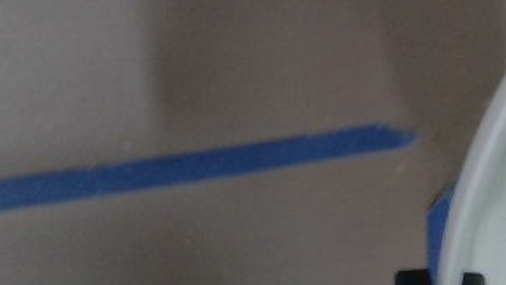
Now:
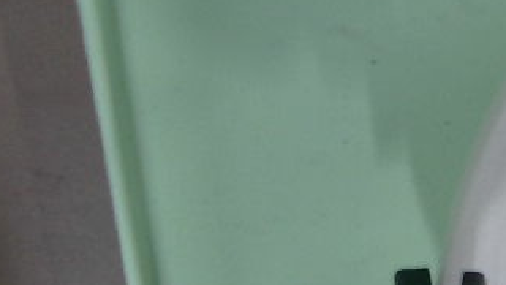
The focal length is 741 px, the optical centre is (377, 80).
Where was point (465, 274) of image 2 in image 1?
on the gripper
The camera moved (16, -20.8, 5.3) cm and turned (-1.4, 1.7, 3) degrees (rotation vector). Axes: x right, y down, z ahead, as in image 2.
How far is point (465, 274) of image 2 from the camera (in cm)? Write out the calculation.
In image 1: it moves with the camera, so can't triangulate
Depth by eye ≈ 14.8 cm
